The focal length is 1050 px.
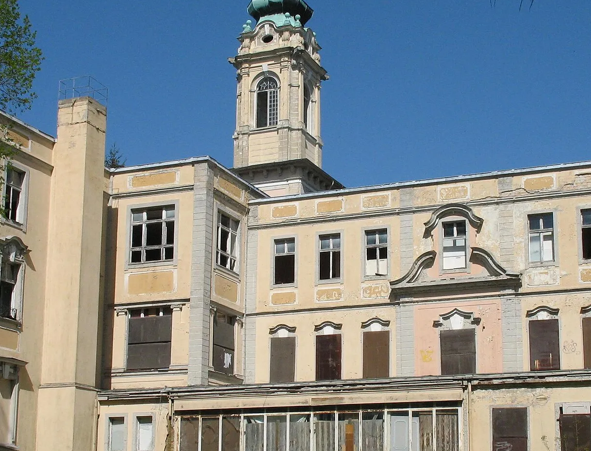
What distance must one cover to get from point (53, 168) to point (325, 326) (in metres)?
11.2

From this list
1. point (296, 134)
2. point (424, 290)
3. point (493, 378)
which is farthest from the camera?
point (296, 134)

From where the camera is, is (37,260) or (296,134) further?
(296,134)

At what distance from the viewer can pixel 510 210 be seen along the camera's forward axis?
36427 mm

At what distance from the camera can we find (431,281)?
36.8m

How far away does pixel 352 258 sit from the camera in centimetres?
3850

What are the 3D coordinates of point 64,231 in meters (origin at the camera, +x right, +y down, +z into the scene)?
(-7.77, 0.21, 35.45)

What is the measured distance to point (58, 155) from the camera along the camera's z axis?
36.5 metres

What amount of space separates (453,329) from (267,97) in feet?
92.0

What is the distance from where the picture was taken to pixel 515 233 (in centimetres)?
3622

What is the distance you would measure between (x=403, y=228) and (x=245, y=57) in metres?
26.0

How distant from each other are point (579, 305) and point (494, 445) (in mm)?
6809

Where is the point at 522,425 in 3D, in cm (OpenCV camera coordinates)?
(655, 576, 3018)

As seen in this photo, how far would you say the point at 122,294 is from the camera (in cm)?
3795

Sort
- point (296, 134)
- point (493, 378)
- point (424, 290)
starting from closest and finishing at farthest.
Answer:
point (493, 378) < point (424, 290) < point (296, 134)

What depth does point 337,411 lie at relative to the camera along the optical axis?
1269 inches

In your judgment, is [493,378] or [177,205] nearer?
[493,378]

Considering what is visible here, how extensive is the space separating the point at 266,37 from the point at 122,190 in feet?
81.6

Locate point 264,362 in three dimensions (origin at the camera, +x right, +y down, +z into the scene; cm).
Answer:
(-113, 506, 3863)

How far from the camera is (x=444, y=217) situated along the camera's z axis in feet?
122

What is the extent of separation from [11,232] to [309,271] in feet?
36.2

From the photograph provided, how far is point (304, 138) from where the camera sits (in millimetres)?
59274

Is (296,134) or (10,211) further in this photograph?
(296,134)
